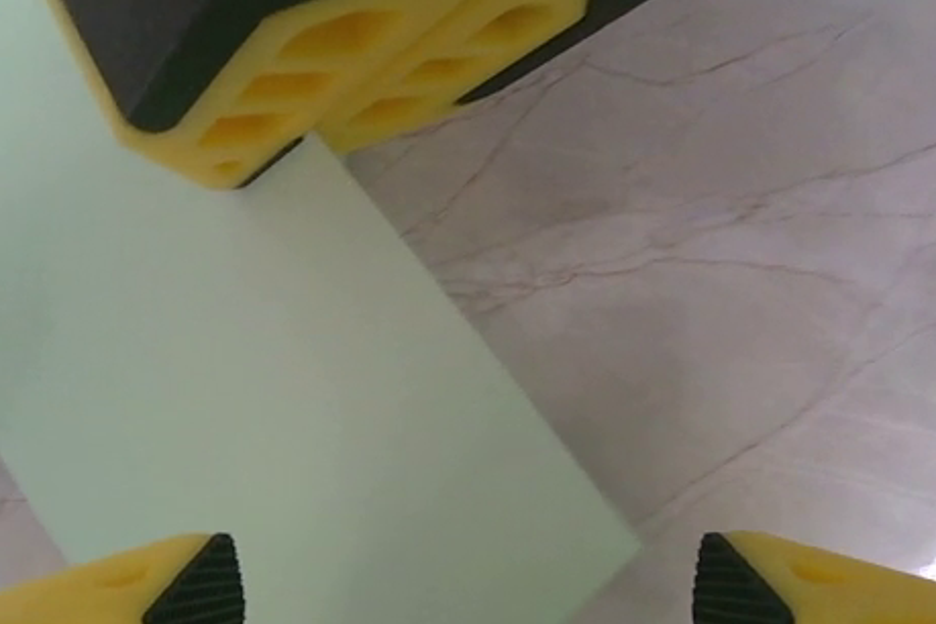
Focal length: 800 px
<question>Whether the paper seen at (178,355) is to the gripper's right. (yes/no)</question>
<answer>No.</answer>
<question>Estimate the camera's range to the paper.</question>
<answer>Around 14 centimetres.</answer>
